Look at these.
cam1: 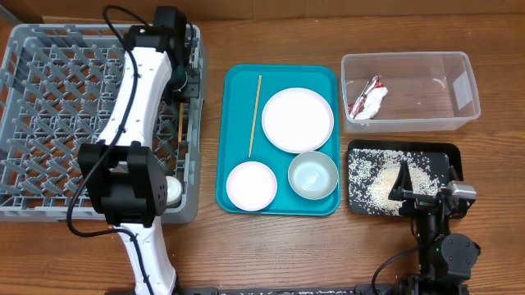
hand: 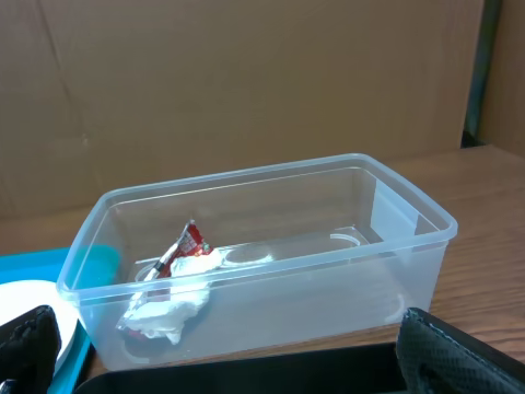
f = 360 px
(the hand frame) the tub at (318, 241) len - 298 mm
